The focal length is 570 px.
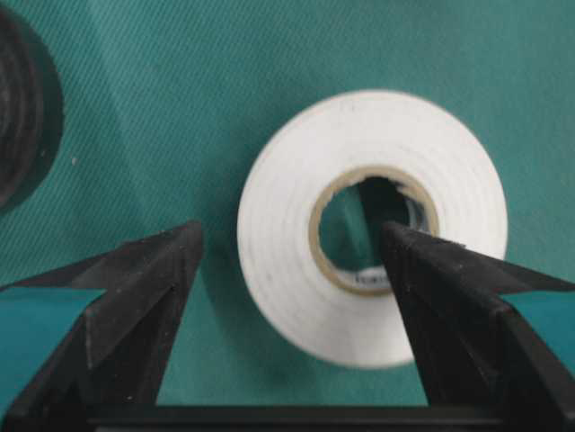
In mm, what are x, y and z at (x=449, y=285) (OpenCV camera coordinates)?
(35, 15, 115)

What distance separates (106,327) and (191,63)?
97 millimetres

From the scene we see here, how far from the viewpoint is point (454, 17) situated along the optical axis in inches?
6.95

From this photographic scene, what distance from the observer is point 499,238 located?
0.531 feet

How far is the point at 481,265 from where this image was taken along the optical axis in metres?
0.119

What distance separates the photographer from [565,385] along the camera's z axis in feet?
0.256

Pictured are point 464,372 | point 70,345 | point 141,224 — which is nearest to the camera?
point 70,345

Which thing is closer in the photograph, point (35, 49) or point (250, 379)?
point (35, 49)

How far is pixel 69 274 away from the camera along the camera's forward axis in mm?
112

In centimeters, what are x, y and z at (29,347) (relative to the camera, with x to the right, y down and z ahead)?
(-3.9, 2.1, 8.9)

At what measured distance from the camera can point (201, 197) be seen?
17.4 centimetres

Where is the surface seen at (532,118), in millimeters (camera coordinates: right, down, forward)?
(81, -30, 181)

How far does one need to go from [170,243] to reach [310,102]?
66 mm

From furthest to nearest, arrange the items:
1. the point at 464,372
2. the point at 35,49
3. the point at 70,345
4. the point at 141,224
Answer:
the point at 141,224 > the point at 35,49 > the point at 464,372 > the point at 70,345

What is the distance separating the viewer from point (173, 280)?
5.39 inches

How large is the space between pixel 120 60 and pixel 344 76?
6.7cm

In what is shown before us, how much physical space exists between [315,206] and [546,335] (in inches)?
3.07

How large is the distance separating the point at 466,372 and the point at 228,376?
0.272ft

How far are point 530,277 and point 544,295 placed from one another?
0.042 ft

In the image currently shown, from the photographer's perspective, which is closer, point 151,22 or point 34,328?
point 34,328

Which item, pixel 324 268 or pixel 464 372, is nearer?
pixel 464 372

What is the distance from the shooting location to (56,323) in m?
0.091

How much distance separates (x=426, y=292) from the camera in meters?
0.131
